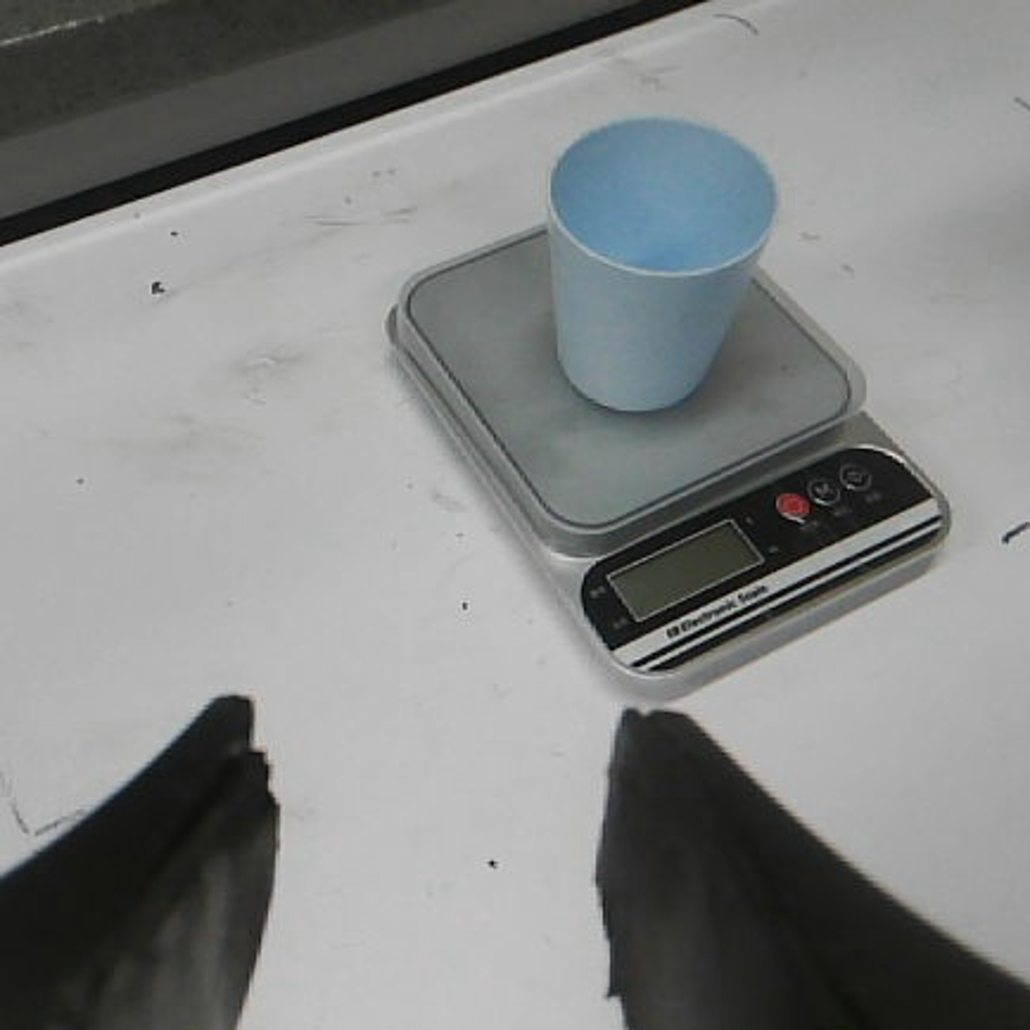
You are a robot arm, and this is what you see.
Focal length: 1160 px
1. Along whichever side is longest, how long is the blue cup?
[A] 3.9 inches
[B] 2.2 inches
A
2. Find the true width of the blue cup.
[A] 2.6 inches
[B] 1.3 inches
A
